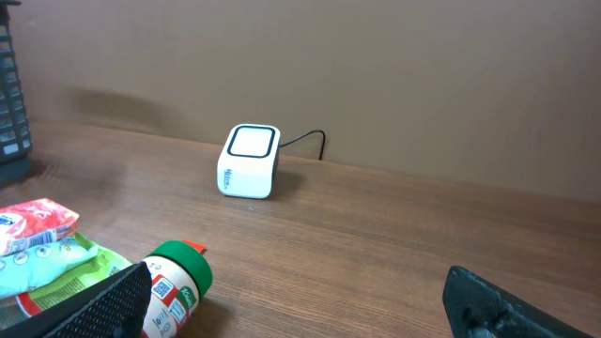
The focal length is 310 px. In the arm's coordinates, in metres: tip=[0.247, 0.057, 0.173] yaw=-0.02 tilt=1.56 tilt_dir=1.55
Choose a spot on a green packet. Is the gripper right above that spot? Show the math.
Green packet: at (23, 305)
Going straight down, the gripper lands: below the picture
Offset right in the picture ≈ -0.245 m
Offset up in the picture ≈ 0.126 m
Picture right, in the arm's axes = (cos(yaw), sin(yaw)) = (cos(-0.02), sin(-0.02)) = (1.000, -0.020)
Picture up, in the arm's axes = (-sin(yaw), cos(yaw)) = (0.020, 1.000)
Move = offset right * picture right + offset up * picture up = -0.245 * (1.000, -0.020) + 0.126 * (0.020, 1.000) = (-0.242, 0.131) m
Goal = tip + move = (0.247, 0.057) + (-0.242, 0.131) = (0.005, 0.188) m
Length of the move = sqrt((-0.242)^2 + 0.131^2) = 0.275 m
Lined up (within 0.02 m)? 0.275 >= 0.02, so no
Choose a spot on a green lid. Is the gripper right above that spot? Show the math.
Green lid: at (174, 250)
Going straight down, the gripper lands: below the picture
Offset right in the picture ≈ -0.103 m
Offset up in the picture ≈ 0.136 m
Picture right, in the arm's axes = (cos(yaw), sin(yaw)) = (cos(-0.02), sin(-0.02)) = (1.000, -0.020)
Picture up, in the arm's axes = (-sin(yaw), cos(yaw)) = (0.020, 1.000)
Move = offset right * picture right + offset up * picture up = -0.103 * (1.000, -0.020) + 0.136 * (0.020, 1.000) = (-0.100, 0.138) m
Goal = tip + move = (0.247, 0.057) + (-0.100, 0.138) = (0.147, 0.195) m
Length of the move = sqrt((-0.100)^2 + 0.138^2) = 0.170 m
Lined up (within 0.02 m)? 0.170 >= 0.02, so no
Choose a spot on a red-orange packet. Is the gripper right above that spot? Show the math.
Red-orange packet: at (38, 222)
Going straight down, the gripper lands: below the picture
Offset right in the picture ≈ -0.254 m
Offset up in the picture ≈ 0.177 m
Picture right, in the arm's axes = (cos(yaw), sin(yaw)) = (cos(-0.02), sin(-0.02)) = (1.000, -0.020)
Picture up, in the arm's axes = (-sin(yaw), cos(yaw)) = (0.020, 1.000)
Move = offset right * picture right + offset up * picture up = -0.254 * (1.000, -0.020) + 0.177 * (0.020, 1.000) = (-0.250, 0.182) m
Goal = tip + move = (0.247, 0.057) + (-0.250, 0.182) = (-0.003, 0.239) m
Length of the move = sqrt((-0.250)^2 + 0.182^2) = 0.309 m
Lined up (within 0.02 m)? 0.309 >= 0.02, so no
